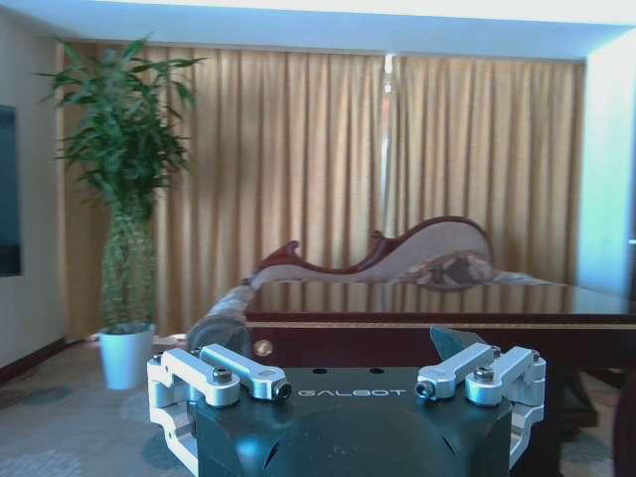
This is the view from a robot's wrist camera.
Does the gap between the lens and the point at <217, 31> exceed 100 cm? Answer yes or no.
Yes.

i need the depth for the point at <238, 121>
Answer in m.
3.068 m.

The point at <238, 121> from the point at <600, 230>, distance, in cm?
272.8 cm.

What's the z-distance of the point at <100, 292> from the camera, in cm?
307.7 cm.

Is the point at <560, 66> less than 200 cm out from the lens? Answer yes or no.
No.

